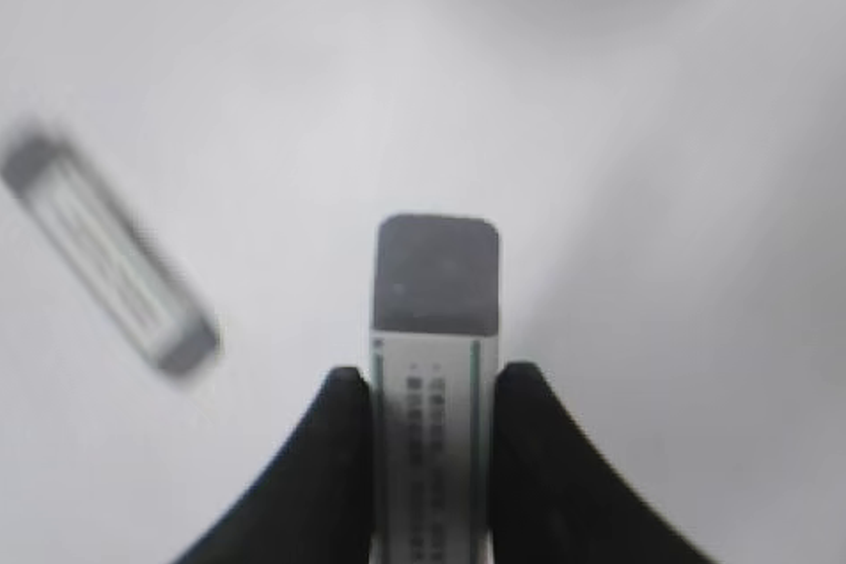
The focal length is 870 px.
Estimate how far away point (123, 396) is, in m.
0.211
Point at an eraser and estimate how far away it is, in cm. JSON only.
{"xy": [433, 389], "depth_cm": 10.4}
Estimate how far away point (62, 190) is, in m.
0.200
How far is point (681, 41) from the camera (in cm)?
18.9
